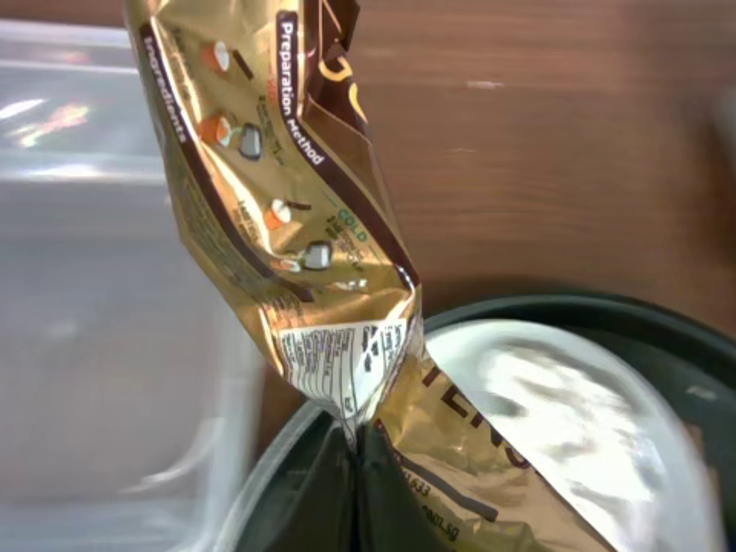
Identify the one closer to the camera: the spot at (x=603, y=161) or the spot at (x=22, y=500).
The spot at (x=22, y=500)
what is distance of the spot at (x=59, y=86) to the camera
About 20.7 cm
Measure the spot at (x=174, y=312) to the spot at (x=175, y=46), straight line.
About 18.9 cm
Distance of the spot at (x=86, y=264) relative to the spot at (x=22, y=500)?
About 11.4 cm
